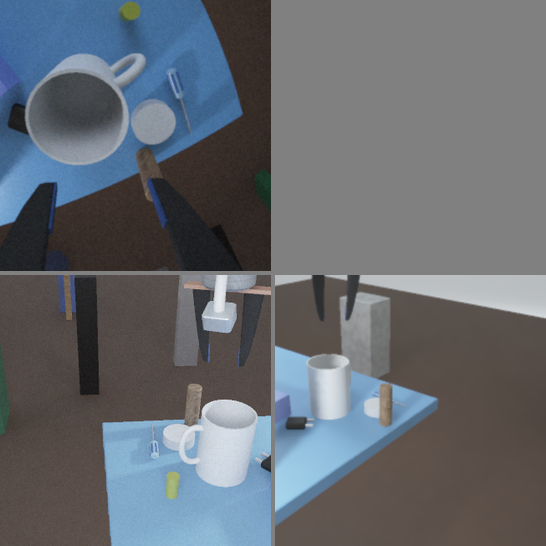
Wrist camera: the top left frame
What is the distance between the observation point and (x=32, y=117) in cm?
18.5

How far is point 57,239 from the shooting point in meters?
1.738

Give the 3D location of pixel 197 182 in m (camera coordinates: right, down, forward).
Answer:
(0.473, 0.349, 1.645)

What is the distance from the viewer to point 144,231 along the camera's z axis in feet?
5.942

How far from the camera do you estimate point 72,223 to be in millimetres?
1660

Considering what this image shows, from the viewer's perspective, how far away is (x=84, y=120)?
0.935ft

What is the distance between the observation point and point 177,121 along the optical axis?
1.071 feet

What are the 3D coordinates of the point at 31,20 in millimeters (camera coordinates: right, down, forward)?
(-123, -142, 231)

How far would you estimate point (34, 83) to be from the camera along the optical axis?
0.268 meters

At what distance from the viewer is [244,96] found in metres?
1.399

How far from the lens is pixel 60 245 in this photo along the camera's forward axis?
178.2 centimetres

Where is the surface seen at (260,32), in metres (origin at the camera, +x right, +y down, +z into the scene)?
(0.847, -0.615, 1.225)
